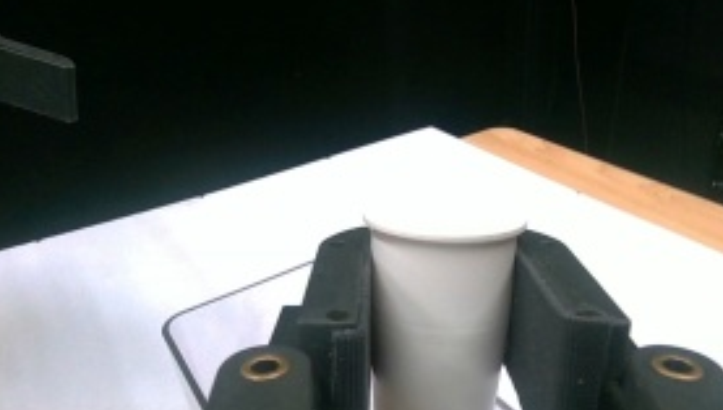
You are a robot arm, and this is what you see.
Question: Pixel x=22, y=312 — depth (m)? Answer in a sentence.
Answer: The distance between the lens and pixel x=22, y=312 is 0.359 meters.

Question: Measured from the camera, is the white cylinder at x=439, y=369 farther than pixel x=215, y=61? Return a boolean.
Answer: False

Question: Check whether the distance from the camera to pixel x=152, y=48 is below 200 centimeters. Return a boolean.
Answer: True

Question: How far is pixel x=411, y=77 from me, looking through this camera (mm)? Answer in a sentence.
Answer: Pixel x=411, y=77 appears at a camera distance of 1091 millimeters.

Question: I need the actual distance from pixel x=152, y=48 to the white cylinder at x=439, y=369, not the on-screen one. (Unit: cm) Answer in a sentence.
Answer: Measured point to point, pixel x=152, y=48 and the white cylinder at x=439, y=369 are 80.0 centimeters apart.

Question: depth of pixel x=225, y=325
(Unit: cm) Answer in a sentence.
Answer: Pixel x=225, y=325 appears at a camera distance of 18.4 centimeters.

